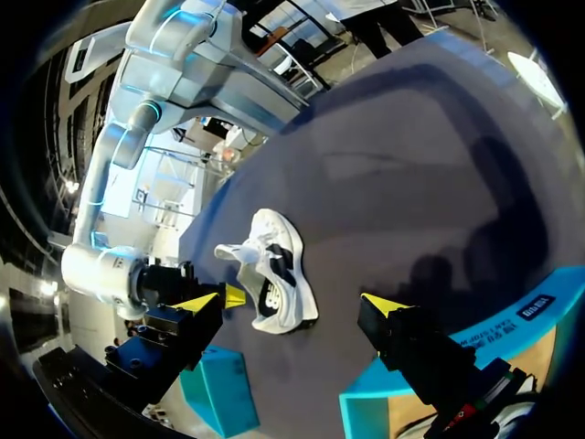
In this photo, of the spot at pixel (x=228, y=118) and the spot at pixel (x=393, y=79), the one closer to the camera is the spot at pixel (x=393, y=79).
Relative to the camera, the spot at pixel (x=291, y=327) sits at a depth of 12.5 in.
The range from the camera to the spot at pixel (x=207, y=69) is 18.3 in.
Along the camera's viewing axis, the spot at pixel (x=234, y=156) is 91.7 in out.
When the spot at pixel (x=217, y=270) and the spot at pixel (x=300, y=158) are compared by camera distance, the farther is the spot at pixel (x=217, y=270).
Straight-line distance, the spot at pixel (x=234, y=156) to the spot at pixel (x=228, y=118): 62.7 in.
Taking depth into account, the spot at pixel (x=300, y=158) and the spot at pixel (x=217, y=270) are 19.2 in apart.
